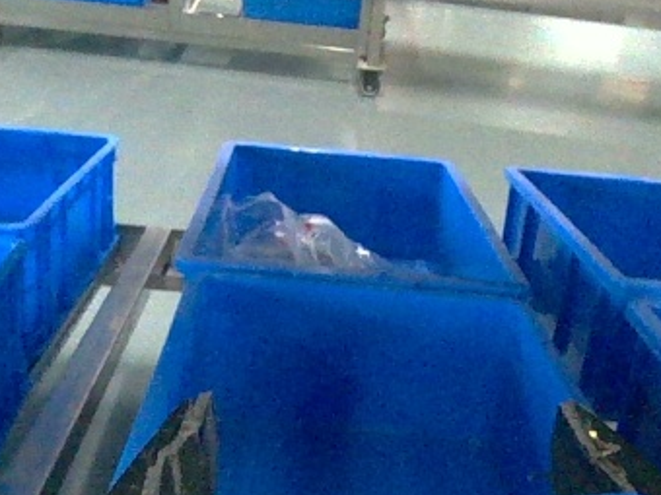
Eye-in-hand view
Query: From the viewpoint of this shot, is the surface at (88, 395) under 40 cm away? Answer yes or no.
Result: No
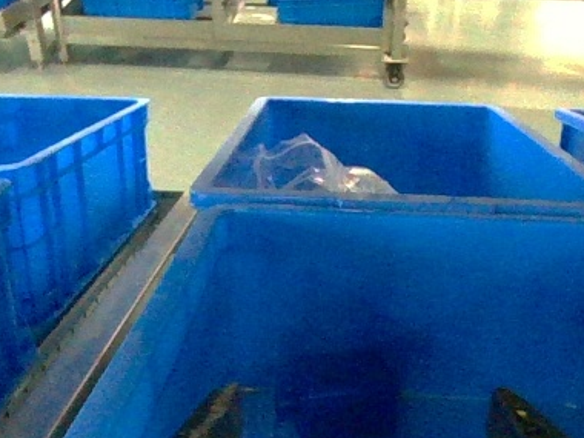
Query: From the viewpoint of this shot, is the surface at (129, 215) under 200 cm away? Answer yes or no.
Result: Yes
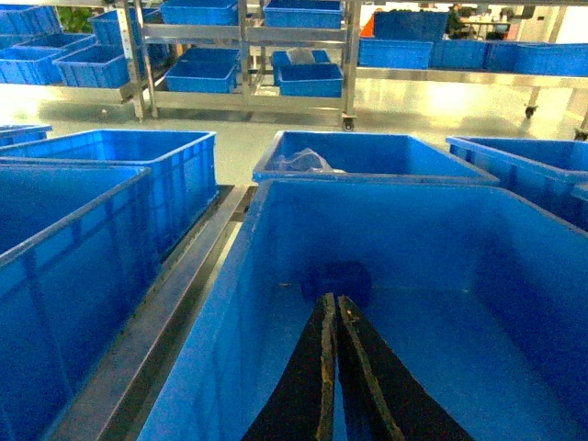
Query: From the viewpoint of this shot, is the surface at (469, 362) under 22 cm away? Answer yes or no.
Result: No
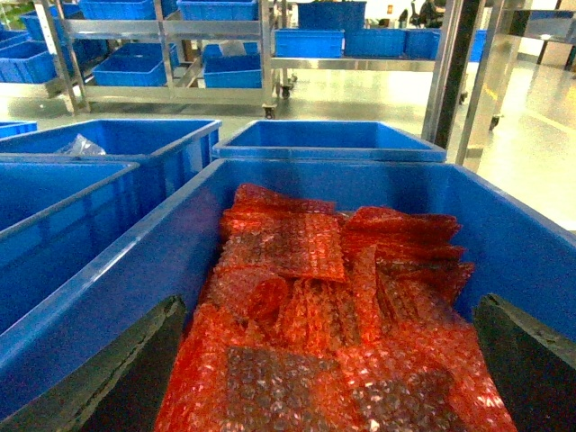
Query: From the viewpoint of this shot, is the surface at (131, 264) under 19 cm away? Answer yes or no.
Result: No
